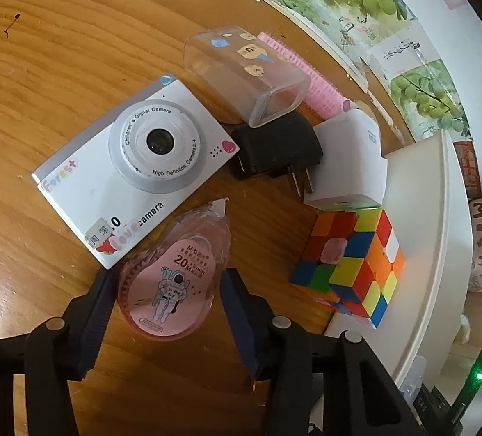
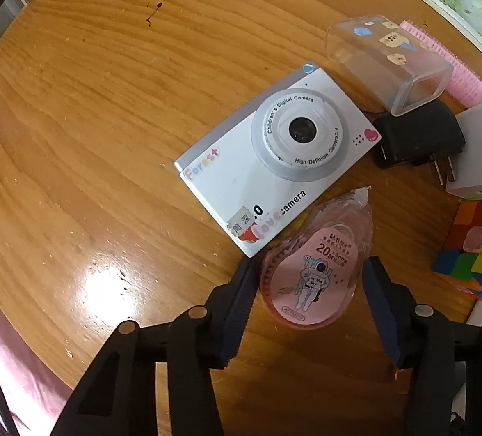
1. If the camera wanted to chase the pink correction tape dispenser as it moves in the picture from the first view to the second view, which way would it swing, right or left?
Right
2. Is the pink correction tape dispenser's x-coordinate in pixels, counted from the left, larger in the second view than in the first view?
Yes
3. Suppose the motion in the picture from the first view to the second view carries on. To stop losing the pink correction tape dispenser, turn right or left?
Right
